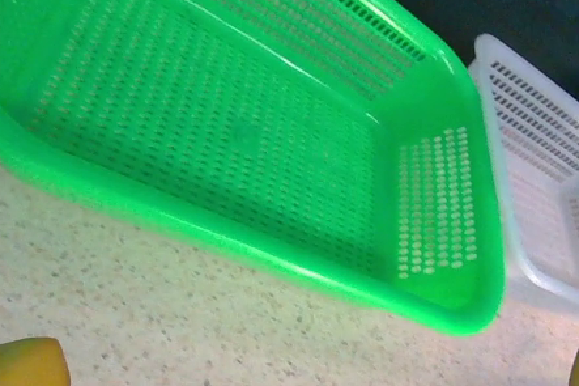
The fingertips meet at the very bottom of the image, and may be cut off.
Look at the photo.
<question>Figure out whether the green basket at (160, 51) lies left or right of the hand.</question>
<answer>Left</answer>
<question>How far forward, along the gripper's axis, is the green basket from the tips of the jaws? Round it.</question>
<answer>31 cm</answer>
